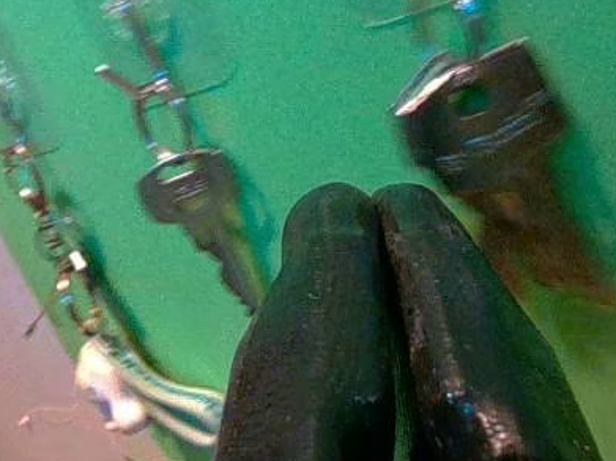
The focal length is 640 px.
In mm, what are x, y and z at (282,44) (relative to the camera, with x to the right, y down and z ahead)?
(-5, -38, 128)

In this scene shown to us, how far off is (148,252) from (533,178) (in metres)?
0.145

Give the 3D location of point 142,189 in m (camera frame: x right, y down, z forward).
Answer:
(-0.043, -0.011, 0.165)

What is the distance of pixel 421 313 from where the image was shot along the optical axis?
70mm

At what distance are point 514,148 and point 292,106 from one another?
52 mm

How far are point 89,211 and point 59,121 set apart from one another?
3.6 centimetres

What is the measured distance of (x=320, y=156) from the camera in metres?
0.138

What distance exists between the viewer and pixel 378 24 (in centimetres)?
11.1

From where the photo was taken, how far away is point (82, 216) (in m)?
0.241

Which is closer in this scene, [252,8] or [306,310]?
[306,310]

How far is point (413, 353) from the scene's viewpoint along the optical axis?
0.068 meters

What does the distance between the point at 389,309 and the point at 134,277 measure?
0.570 ft

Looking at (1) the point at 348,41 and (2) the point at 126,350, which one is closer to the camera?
(1) the point at 348,41

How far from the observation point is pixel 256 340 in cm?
6.9

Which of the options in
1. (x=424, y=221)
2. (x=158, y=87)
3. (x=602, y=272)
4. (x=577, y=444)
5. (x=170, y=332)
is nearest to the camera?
(x=577, y=444)

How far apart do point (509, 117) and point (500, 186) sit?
0.012 meters

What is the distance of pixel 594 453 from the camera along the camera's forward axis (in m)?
0.065

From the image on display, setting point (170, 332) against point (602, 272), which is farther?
point (170, 332)

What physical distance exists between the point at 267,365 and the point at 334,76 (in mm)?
74

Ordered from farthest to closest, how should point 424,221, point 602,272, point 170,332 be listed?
point 170,332 > point 602,272 > point 424,221

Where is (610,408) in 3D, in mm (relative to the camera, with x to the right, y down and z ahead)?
(58, 34, 124)

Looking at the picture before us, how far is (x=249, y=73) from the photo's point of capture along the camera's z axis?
0.456ft

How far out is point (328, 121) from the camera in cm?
13.1
